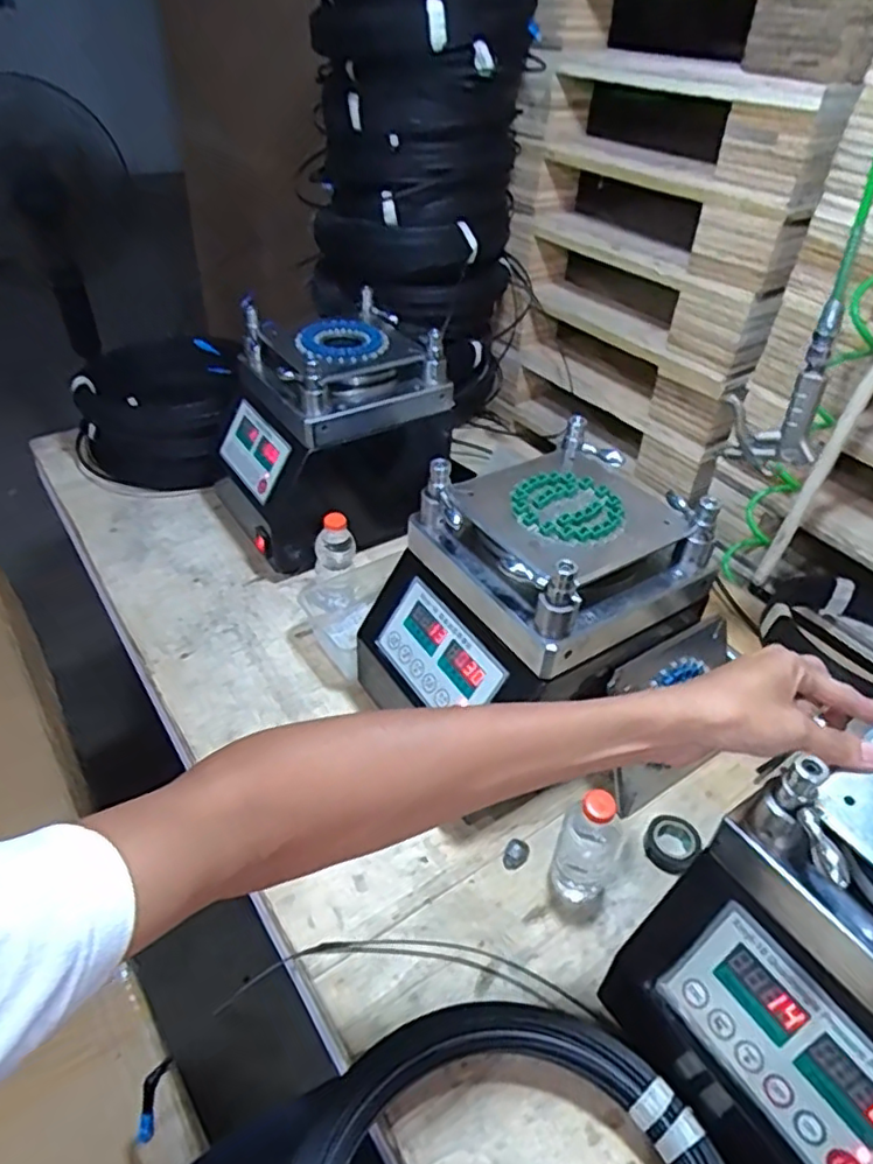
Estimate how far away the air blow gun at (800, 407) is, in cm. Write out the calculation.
Edges: (830, 296), (795, 468)
Real size ≈ 17.1 cm
Size in pixels = √((830 - 795)² + (468 - 296)²) = 176 px
Focal length ≈ 700 px
Distance from the camera = focal length · real size / size in pixels = 700 · 17.1 / 176 = 68.0 cm
